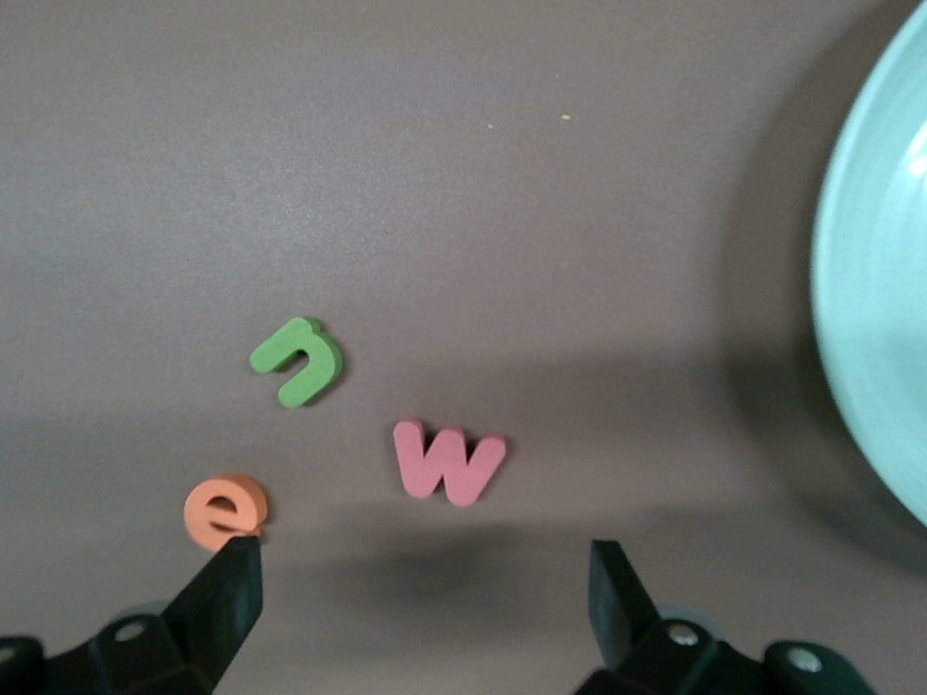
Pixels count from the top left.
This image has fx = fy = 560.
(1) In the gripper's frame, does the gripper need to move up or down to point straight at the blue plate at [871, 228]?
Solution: up
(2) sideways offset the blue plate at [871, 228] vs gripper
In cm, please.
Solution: right 13.0 centimeters
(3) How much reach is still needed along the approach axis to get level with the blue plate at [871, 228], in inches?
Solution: 0.4 inches
